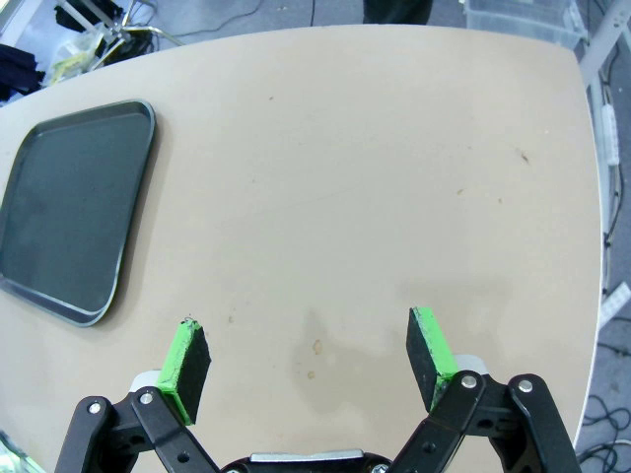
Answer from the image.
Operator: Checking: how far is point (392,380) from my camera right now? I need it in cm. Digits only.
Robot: 24.6
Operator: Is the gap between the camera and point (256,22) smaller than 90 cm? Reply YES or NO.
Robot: NO.
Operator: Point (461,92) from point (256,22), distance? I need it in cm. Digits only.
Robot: 160.6
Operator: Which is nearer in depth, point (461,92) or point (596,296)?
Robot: point (596,296)
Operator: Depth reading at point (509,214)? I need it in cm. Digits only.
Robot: 24.7
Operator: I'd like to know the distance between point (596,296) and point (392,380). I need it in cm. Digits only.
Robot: 17.6
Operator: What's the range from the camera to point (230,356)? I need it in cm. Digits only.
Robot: 28.1
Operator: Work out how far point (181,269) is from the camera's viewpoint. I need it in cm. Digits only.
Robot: 30.9
